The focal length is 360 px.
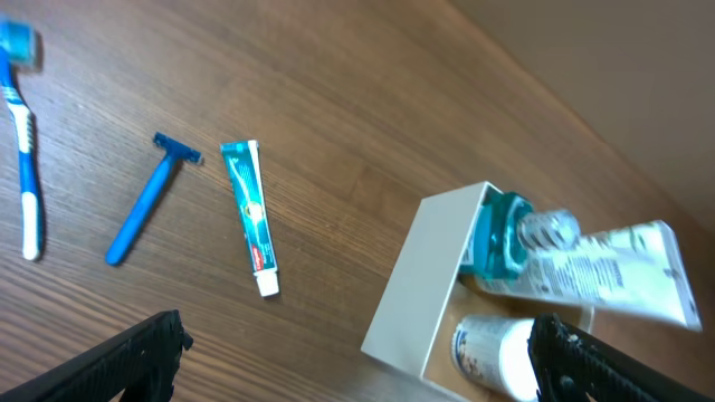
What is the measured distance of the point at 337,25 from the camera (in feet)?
1.369

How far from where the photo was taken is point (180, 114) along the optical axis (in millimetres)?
327

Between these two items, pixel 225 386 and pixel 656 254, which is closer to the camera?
pixel 656 254

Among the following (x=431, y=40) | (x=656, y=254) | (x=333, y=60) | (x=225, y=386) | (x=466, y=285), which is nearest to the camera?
(x=656, y=254)

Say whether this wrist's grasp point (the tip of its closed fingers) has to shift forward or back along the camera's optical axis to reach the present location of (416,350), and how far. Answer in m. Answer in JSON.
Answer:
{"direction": "forward", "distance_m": 0.198}

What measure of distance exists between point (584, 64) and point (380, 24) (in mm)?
299

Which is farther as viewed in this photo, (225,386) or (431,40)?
(431,40)

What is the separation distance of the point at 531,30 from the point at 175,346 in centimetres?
56.0

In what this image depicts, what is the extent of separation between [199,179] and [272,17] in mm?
191

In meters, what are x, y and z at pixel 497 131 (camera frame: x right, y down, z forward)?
(0.194, -0.098, 0.504)

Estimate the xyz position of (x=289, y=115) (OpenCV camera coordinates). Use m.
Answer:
(-0.070, -0.089, 0.374)

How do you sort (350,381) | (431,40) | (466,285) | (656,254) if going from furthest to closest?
1. (431,40)
2. (466,285)
3. (350,381)
4. (656,254)

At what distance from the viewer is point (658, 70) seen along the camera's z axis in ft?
1.543

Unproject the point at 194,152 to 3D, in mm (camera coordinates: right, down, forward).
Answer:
(-144, -43, 317)

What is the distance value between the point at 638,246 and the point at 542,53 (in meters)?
0.349

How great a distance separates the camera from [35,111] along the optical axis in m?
0.281

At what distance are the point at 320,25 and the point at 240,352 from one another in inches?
13.73

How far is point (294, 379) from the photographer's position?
0.334 m

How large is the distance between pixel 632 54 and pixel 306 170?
0.448 meters

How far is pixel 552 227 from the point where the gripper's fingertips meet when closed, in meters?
0.221

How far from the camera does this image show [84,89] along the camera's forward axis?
0.975 ft

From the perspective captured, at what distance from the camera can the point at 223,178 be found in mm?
335

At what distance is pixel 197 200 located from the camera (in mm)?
322

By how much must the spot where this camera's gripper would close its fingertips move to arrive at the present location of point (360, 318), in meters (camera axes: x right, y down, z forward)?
(0.003, 0.086, 0.276)

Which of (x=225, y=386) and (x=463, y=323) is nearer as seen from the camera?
(x=225, y=386)

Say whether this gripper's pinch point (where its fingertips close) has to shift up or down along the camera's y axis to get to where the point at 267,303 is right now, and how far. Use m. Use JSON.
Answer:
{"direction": "down", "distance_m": 0.060}

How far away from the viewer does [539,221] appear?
273 millimetres
